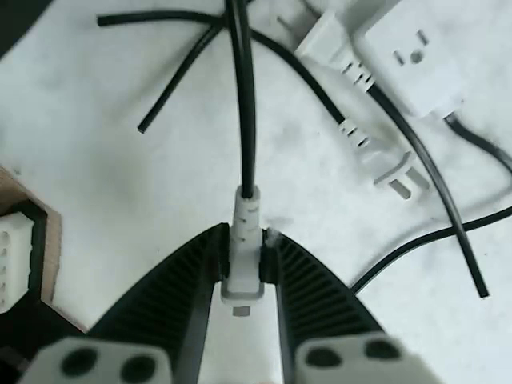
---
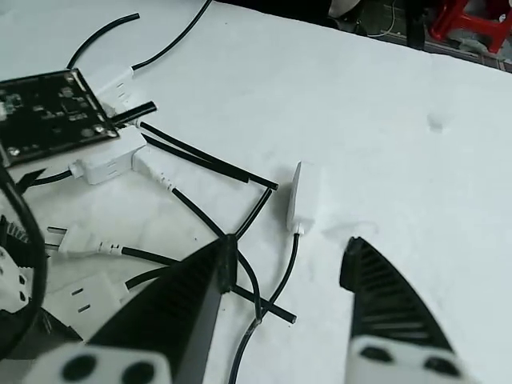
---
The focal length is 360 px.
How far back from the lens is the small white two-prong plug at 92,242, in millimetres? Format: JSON {"value_mm": 246}
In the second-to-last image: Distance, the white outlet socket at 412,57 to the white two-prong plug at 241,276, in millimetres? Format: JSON {"value_mm": 116}
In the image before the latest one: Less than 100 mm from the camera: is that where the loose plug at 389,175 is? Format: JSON {"value": false}
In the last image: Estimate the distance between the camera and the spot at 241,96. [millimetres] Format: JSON {"value_mm": 346}
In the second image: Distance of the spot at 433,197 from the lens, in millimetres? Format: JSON {"value_mm": 309}
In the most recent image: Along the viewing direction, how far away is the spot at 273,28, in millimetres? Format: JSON {"value_mm": 409}
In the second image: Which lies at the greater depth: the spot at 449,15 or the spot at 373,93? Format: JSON {"value": "spot at 449,15"}
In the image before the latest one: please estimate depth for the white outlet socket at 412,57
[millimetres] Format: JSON {"value_mm": 154}
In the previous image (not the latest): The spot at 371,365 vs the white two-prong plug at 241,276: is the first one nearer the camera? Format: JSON {"value": true}
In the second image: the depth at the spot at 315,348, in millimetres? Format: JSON {"value_mm": 234}
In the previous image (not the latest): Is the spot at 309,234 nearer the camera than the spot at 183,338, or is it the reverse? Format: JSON {"value": "spot at 183,338"}
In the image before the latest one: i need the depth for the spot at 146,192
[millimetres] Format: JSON {"value_mm": 197}
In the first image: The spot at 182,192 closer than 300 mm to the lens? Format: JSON {"value": true}
